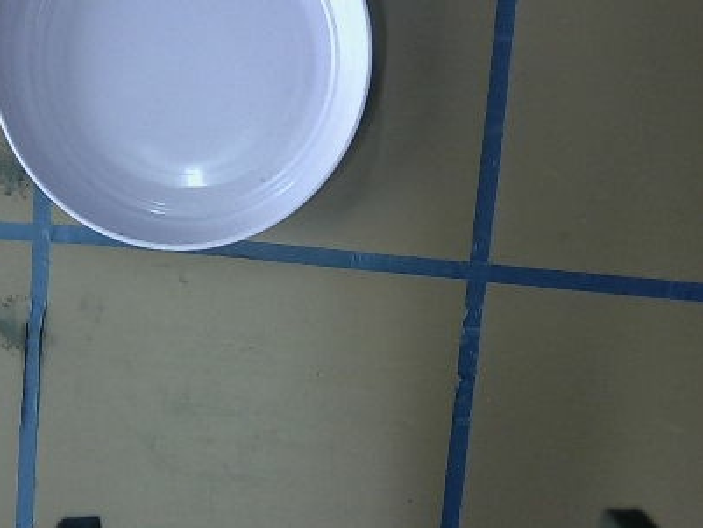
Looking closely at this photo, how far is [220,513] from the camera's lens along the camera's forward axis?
17.89 inches

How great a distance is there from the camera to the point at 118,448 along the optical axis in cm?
45.2

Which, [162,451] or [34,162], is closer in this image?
[34,162]

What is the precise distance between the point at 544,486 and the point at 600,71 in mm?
220

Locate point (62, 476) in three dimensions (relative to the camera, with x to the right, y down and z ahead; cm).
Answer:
(-16.5, 12.1, 45.5)

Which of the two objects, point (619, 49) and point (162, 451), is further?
point (162, 451)

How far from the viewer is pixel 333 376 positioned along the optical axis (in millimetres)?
443

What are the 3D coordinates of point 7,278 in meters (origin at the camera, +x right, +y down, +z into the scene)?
(-0.192, 0.008, 0.441)

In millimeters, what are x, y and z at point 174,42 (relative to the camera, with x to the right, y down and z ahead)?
(-94, -117, 420)

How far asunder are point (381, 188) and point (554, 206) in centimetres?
9.0

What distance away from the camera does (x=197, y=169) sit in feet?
1.406

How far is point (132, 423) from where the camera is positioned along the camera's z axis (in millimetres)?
450

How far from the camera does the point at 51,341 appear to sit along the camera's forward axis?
445 mm

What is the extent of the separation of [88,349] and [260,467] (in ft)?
0.380

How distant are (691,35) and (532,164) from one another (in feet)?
0.327

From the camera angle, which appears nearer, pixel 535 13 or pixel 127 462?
pixel 535 13

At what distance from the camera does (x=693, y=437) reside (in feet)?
1.447

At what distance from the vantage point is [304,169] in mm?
416

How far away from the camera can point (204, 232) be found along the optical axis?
0.417 m

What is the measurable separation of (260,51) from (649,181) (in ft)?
0.692

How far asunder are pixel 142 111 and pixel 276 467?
208 mm
